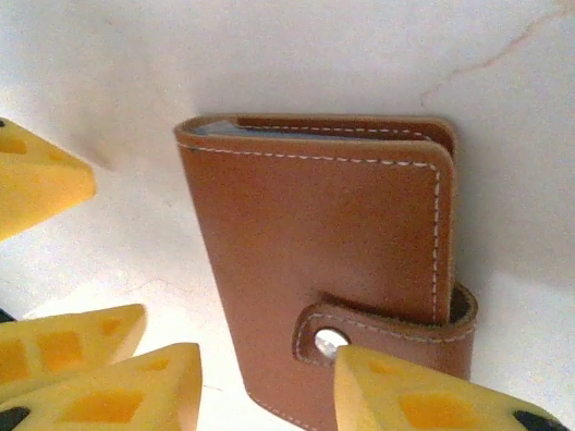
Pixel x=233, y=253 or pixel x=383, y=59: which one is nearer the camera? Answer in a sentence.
Of pixel x=233, y=253 and pixel x=383, y=59, nearest the camera position is pixel x=383, y=59.
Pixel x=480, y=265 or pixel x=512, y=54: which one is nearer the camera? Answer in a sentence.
Of pixel x=480, y=265 and pixel x=512, y=54, nearest the camera position is pixel x=512, y=54.
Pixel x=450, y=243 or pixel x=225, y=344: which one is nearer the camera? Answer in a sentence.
Of pixel x=450, y=243 and pixel x=225, y=344, nearest the camera position is pixel x=450, y=243.
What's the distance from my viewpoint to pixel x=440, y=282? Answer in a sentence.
Relative to the camera, pixel x=440, y=282 sits at a depth of 90 millimetres.
